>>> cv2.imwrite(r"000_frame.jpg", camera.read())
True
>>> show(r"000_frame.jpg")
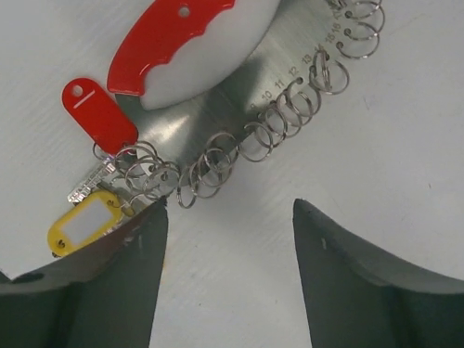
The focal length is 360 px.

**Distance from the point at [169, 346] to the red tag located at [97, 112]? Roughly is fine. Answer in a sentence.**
Measured in 3D, the distance from the red tag located at [97, 112] to the point at [169, 346] is 15 cm.

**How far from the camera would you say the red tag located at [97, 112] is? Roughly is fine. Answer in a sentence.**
The distance between the lens and the red tag located at [97, 112] is 20 cm.

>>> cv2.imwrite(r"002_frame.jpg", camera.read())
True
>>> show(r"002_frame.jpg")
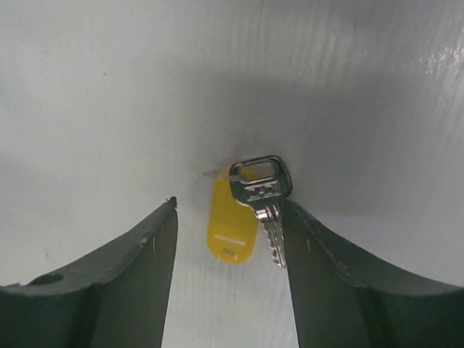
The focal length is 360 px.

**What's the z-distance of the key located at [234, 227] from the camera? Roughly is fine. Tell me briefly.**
The depth of the key located at [234, 227] is 16 cm.

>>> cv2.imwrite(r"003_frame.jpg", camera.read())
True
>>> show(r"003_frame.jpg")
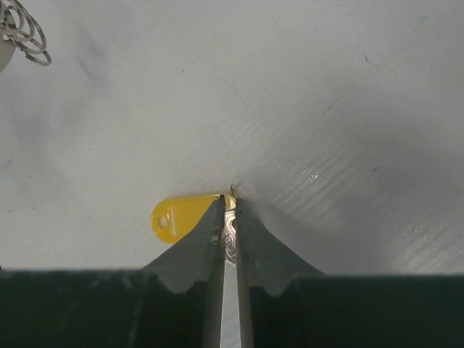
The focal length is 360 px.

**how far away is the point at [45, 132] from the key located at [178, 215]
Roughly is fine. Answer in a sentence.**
The point at [45, 132] lies at a distance from the key located at [178, 215] of about 10 cm.

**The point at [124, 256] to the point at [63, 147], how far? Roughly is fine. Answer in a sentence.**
The actual distance between the point at [124, 256] and the point at [63, 147] is close to 7 cm.

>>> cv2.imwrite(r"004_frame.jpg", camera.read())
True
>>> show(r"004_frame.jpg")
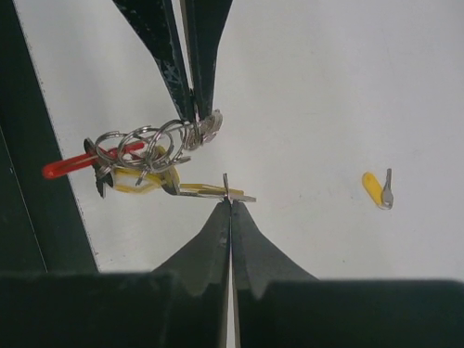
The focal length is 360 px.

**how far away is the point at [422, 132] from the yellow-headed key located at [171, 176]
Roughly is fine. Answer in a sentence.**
The vector from the yellow-headed key located at [171, 176] to the point at [422, 132] has a length of 47 cm.

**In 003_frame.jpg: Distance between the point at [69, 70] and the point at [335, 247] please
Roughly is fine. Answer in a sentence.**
The direct distance between the point at [69, 70] and the point at [335, 247] works out to 18 cm.

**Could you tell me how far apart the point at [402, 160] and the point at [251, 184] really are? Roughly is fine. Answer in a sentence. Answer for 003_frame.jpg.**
As the crow flies, the point at [402, 160] to the point at [251, 184] is 7 cm.

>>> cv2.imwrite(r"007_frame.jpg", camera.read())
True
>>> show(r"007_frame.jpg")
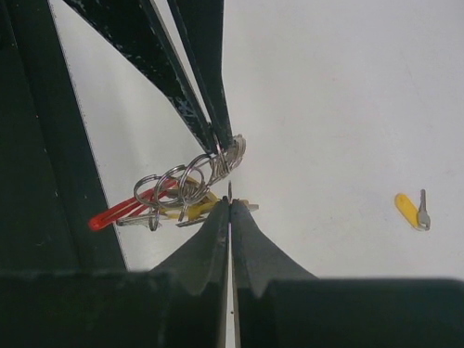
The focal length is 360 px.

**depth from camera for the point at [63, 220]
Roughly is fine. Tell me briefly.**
The point at [63, 220] sits 31 cm from the camera.

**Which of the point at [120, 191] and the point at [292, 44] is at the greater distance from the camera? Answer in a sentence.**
Seen from the camera, of the point at [120, 191] and the point at [292, 44] the further one is the point at [292, 44].

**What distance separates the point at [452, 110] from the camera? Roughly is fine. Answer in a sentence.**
The camera sees the point at [452, 110] at a depth of 53 cm.

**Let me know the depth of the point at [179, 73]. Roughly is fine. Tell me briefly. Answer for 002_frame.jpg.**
The depth at the point at [179, 73] is 15 cm.

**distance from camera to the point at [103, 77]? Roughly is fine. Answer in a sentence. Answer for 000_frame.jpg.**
Measured from the camera, the point at [103, 77] is 20 cm away.

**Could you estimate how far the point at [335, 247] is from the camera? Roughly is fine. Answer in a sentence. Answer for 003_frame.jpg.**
The distance between the lens and the point at [335, 247] is 15 cm.

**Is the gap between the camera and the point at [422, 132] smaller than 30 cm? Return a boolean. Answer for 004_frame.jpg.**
false

